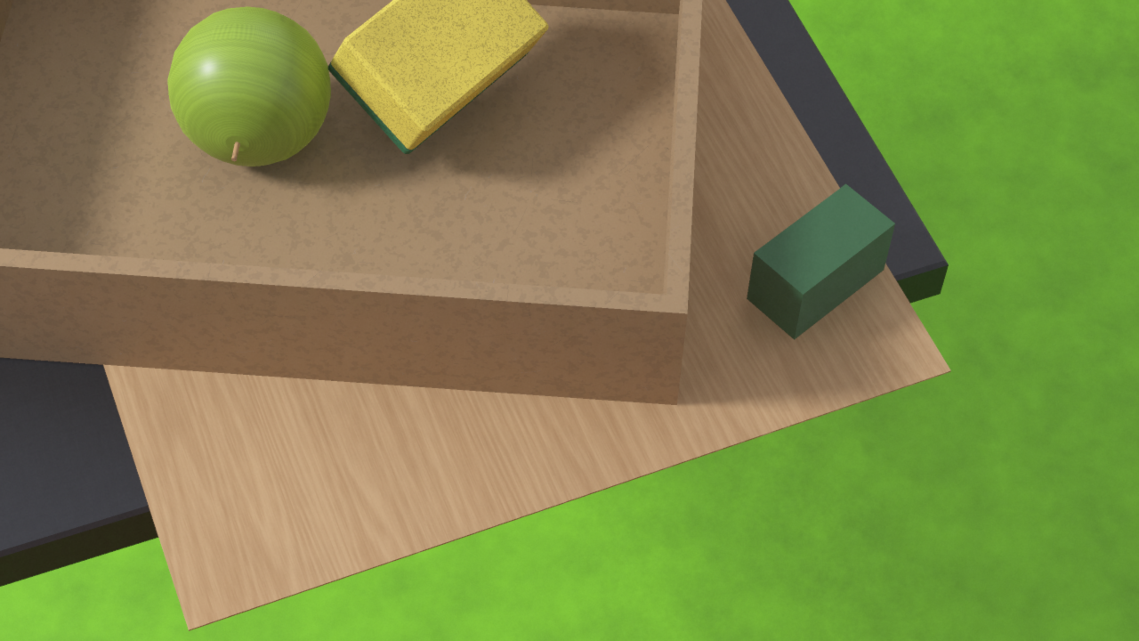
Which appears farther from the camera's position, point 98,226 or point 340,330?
point 98,226

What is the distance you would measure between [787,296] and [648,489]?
1.069 meters

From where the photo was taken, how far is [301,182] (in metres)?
1.018

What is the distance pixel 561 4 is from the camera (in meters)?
1.090

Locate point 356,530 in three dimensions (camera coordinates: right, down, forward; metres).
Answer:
(-0.096, 0.095, 0.906)

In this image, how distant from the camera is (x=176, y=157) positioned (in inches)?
40.39

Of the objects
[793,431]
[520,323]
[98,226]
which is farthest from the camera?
[793,431]

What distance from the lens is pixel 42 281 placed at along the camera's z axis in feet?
2.962

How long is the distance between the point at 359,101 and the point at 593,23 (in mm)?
153

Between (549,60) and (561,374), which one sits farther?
(549,60)

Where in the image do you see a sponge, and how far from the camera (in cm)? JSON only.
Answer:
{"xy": [432, 60], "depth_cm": 98.3}

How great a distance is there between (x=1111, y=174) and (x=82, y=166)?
59.09 inches

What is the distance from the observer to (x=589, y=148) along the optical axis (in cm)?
103.4

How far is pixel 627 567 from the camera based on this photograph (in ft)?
6.410

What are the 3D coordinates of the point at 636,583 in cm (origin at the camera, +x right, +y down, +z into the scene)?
(6.5, 25.5, 194.4)

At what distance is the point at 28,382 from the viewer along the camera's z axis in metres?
0.950

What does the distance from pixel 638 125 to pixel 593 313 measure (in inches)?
7.20

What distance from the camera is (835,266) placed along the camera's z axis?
95.0 cm
